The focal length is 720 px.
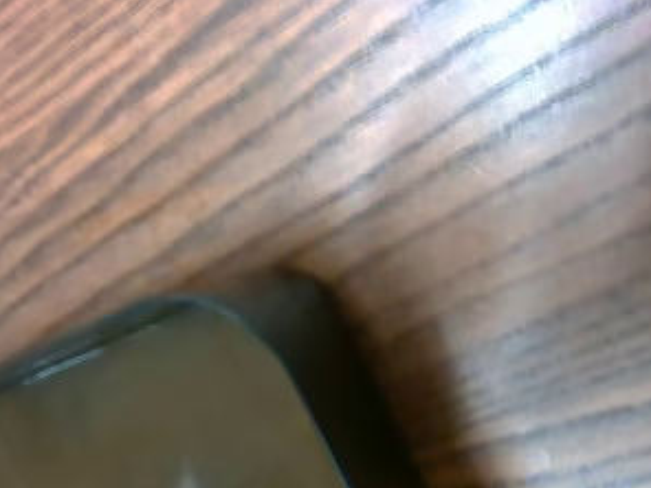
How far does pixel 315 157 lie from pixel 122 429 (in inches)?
4.05

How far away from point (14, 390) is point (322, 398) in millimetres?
122

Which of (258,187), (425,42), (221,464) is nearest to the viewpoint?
(425,42)

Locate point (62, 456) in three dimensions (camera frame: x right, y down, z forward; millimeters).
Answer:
(-81, 66, 223)

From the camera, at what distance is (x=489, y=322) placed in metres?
0.162

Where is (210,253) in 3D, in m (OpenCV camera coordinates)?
(-0.029, 0.003, 0.187)

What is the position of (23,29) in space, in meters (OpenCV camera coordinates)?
(-0.077, -0.055, 0.192)

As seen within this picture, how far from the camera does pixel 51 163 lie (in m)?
0.199

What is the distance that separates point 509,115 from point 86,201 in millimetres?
115

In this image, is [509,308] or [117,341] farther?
[117,341]

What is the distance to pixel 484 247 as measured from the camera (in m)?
0.158

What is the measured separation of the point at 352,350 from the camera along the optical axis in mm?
173

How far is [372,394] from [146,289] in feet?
0.229

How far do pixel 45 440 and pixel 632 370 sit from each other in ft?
0.570

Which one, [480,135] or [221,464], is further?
[221,464]

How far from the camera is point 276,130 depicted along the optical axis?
171 millimetres

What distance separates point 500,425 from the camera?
0.549 ft

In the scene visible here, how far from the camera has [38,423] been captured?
0.223m

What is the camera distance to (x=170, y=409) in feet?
0.661

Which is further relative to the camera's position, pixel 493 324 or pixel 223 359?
pixel 223 359

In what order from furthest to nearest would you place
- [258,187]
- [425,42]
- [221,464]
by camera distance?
1. [221,464]
2. [258,187]
3. [425,42]

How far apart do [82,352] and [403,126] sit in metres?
0.114

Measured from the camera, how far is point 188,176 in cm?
18.4
